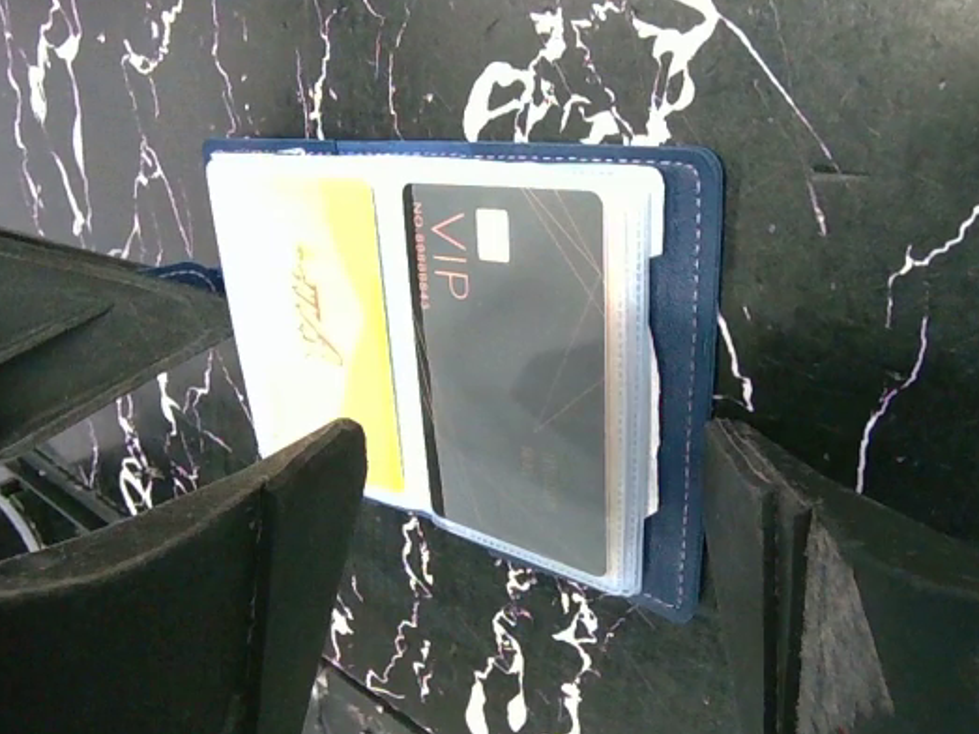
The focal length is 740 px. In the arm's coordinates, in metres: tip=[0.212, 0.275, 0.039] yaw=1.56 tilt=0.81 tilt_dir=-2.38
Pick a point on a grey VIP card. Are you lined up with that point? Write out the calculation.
Grey VIP card: at (508, 294)
Going straight down, the gripper lands at: (568, 410)
Offset right in the picture ≈ -0.016 m
Offset up in the picture ≈ 0.023 m
Picture right, in the arm's axes = (cos(yaw), sin(yaw)) = (cos(1.56), sin(1.56)) = (0.011, 1.000)
Picture up, in the arm's axes = (-sin(yaw), cos(yaw)) = (-1.000, 0.011)
Move = offset right * picture right + offset up * picture up = -0.016 * (0.011, 1.000) + 0.023 * (-1.000, 0.011) = (-0.023, -0.016) m
Goal = tip + move = (0.212, 0.275) + (-0.023, -0.016) = (0.189, 0.259) m
Distance to move = sqrt((-0.023)^2 + (-0.016)^2) = 0.028 m
Lined up (within 0.02 m)? 0.028 >= 0.02, so no
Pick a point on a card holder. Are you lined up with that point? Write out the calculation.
Card holder: at (684, 276)
Going straight down, the gripper lands at: (568, 410)
Offset right in the picture ≈ 0.022 m
Offset up in the picture ≈ 0.031 m
Picture right, in the arm's axes = (cos(yaw), sin(yaw)) = (cos(1.56), sin(1.56)) = (0.011, 1.000)
Picture up, in the arm's axes = (-sin(yaw), cos(yaw)) = (-1.000, 0.011)
Move = offset right * picture right + offset up * picture up = 0.022 * (0.011, 1.000) + 0.031 * (-1.000, 0.011) = (-0.031, 0.022) m
Goal = tip + move = (0.212, 0.275) + (-0.031, 0.022) = (0.181, 0.297) m
Distance to move = sqrt((-0.031)^2 + 0.022^2) = 0.038 m
Lined up (within 0.02 m)? 0.038 >= 0.02, so no
